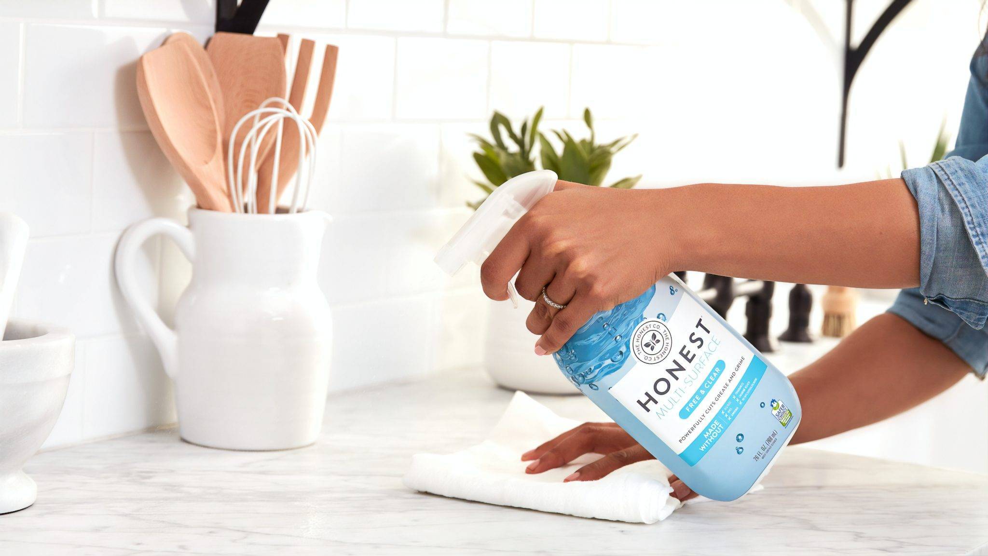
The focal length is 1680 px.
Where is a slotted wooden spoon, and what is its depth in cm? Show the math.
Position in the image: (291, 128)
Opposite edges: (265, 210), (328, 45)
Size in the image = sqrt((328 - 265)^2 + (210 - 45)^2) = 177 px
True size ≈ 14.6 cm
Distance = focal length * true size / size in the image = 1680 * 14.6 / 177 = 138.6 cm
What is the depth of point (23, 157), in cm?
125.3
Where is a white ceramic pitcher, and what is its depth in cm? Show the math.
Position in the image: (242, 327)
Opposite edges: (218, 212), (266, 449)
Size in the image = sqrt((266 - 218)^2 + (449 - 212)^2) = 242 px
True size ≈ 18.8 cm
Distance = focal length * true size / size in the image = 1680 * 18.8 / 242 = 130.5 cm
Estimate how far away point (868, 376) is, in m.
1.322
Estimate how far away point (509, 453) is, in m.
1.278
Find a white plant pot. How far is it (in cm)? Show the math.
Position in the image: (520, 354)
Opposite edges: (491, 301), (546, 393)
Size in the image = sqrt((546 - 491)^2 + (393 - 301)^2) = 107 px
True size ≈ 10.0 cm
Distance = focal length * true size / size in the image = 1680 * 10.0 / 107 = 157.0 cm
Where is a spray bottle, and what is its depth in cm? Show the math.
Position in the image: (658, 365)
Opposite edges: (477, 209), (774, 460)
Size in the image = sqrt((774 - 477)^2 + (460 - 209)^2) = 389 px
True size ≈ 25.5 cm
Distance = focal length * true size / size in the image = 1680 * 25.5 / 389 = 110.1 cm
